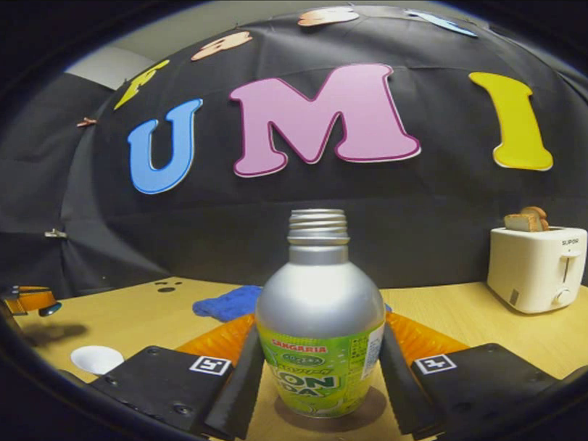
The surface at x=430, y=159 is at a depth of 35.0 cm.
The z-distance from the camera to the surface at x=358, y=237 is 42.7 cm.
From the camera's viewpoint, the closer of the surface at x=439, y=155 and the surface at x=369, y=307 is the surface at x=369, y=307.
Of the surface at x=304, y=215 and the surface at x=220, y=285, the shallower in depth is the surface at x=304, y=215.
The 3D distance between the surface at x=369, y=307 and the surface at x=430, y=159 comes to 37.4 cm.
